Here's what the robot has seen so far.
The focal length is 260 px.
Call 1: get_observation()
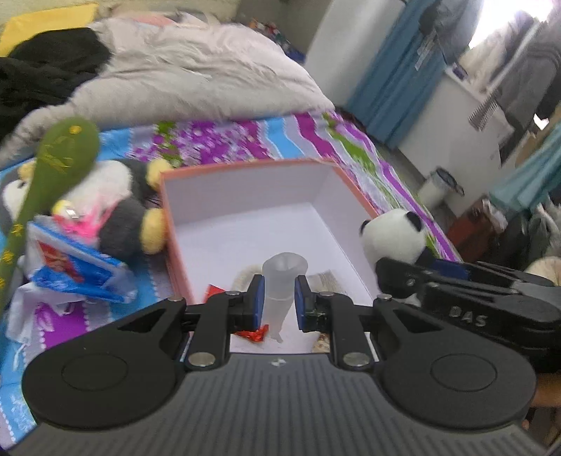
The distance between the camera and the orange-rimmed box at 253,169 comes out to 39.8 centimeters.
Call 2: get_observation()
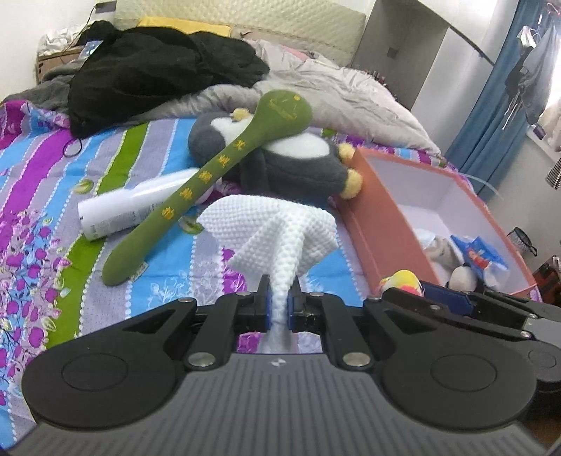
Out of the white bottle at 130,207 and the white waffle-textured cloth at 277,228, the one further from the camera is the white bottle.
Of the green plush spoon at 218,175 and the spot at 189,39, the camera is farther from the spot at 189,39.
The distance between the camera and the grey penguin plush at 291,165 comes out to 41.3 centimeters.
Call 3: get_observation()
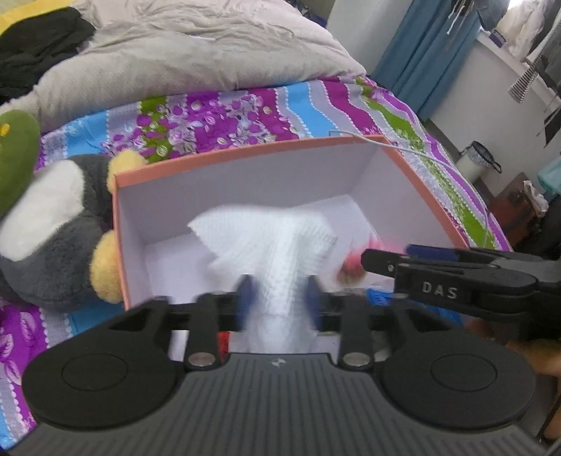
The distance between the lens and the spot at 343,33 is 143.2 centimeters.
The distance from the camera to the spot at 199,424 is 3.8 centimeters.
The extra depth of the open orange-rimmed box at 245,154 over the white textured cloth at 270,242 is 8.2 centimeters.
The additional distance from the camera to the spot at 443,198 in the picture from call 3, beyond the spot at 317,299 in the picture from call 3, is 33.5 centimeters.
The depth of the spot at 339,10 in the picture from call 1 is 133.8 centimeters.
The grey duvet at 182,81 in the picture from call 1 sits 52.5 centimeters from the camera.
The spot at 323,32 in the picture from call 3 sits 76.3 centimeters from the camera.
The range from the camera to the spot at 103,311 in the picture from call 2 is 24.2 centimeters.
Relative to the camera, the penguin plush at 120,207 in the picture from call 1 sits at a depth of 28.2 centimeters.
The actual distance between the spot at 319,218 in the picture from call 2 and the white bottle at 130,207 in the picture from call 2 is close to 28.3 centimeters.
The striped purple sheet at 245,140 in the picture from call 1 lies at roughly 59.0 centimeters from the camera.
